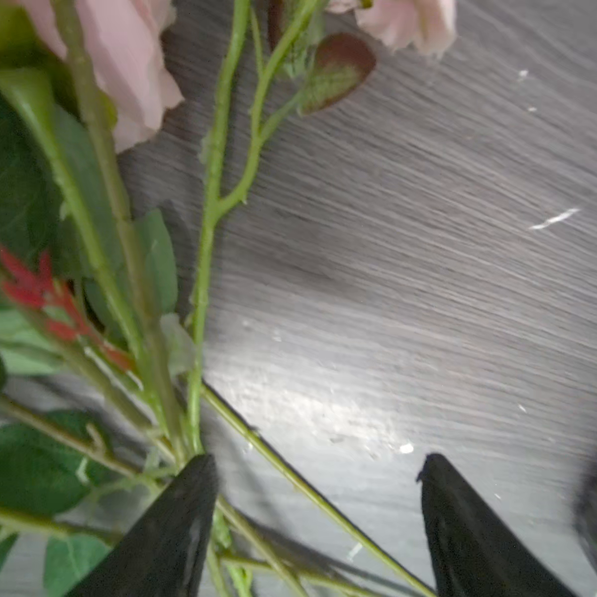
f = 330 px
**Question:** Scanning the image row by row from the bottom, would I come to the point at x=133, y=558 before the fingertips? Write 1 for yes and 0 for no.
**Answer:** 1.

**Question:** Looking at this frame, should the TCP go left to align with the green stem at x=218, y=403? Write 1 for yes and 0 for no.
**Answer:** 1

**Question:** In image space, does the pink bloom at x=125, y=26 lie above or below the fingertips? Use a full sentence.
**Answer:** The pink bloom at x=125, y=26 appears above the fingertips in the frame.

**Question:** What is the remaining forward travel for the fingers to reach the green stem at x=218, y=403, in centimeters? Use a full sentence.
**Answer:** Counting only the direction the gripper points, the green stem at x=218, y=403 is ahead of the jaw tips by 3.8 centimeters.

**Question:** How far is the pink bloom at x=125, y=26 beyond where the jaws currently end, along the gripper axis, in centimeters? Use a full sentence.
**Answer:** Depth-wise, along the approach, the pink bloom at x=125, y=26 lies in front of the fingers by 2.0 centimeters.

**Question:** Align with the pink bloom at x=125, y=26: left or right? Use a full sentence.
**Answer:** To reach the pink bloom at x=125, y=26, the hand has to go left.

